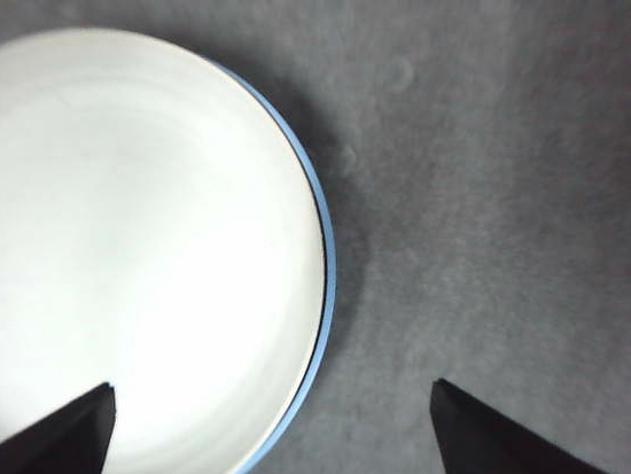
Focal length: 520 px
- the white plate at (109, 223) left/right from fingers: 7.6 centimeters left
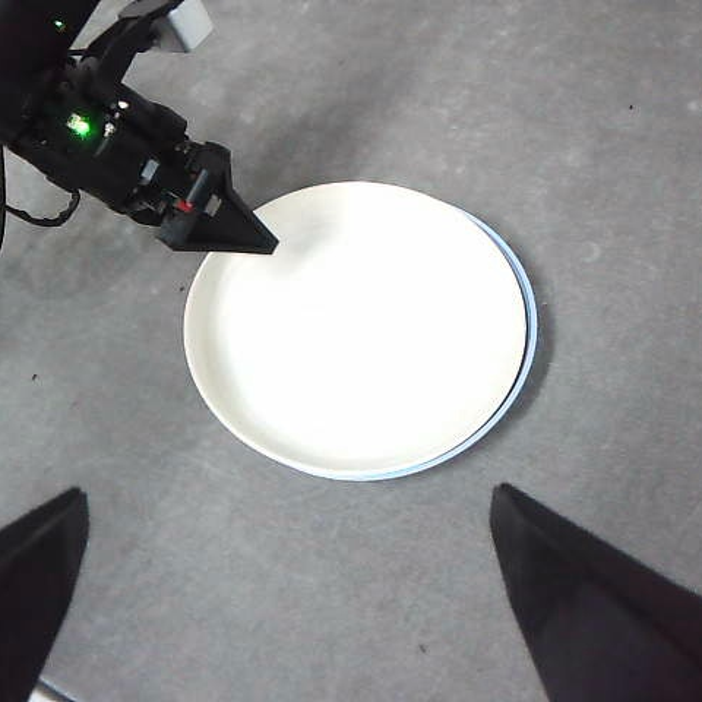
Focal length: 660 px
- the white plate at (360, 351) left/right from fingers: 4.5 centimeters right
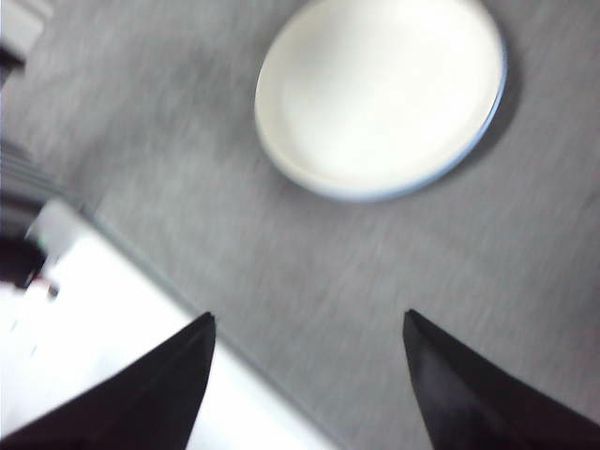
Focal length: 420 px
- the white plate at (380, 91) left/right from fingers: 6.4 centimeters right
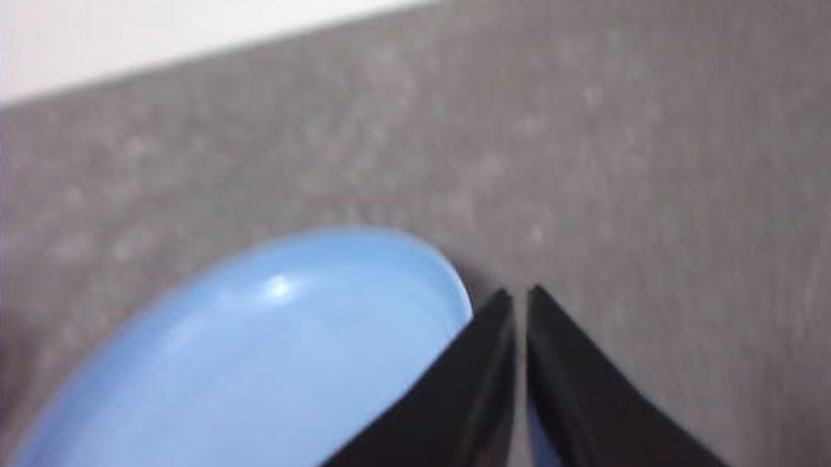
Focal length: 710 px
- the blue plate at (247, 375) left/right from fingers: 12.4 centimeters left
